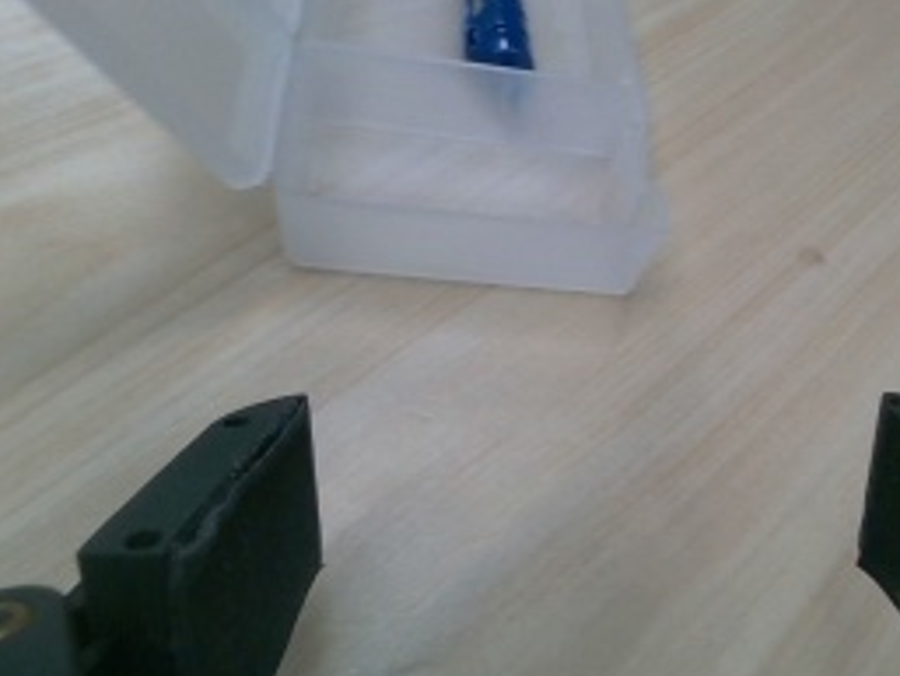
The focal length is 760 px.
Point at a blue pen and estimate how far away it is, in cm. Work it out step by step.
Location: (495, 40)
Edge pixels: (467, 21), (523, 21)
Apparent size = 523 − 467 = 56 px
Real size ≈ 1.3 cm
Depth = focal length × real size / apparent size = 760 × 1.3 / 56 = 17.6 cm
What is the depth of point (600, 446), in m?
0.139
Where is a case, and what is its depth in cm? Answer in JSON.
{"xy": [457, 169], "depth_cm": 16.7}
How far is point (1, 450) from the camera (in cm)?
11.9
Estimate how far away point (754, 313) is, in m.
0.162
